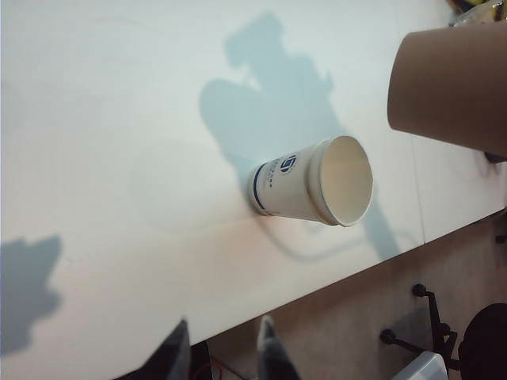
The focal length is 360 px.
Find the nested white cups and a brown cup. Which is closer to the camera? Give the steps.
Nested white cups: pixel (313, 191), depth: about 28.1 cm
Brown cup: pixel (451, 88), depth: about 16.9 cm
Compare the depths: 16.9 < 28.1
Closer to the camera: brown cup
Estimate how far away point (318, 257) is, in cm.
41.3
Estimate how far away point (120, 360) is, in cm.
26.3
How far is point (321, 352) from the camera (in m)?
1.470
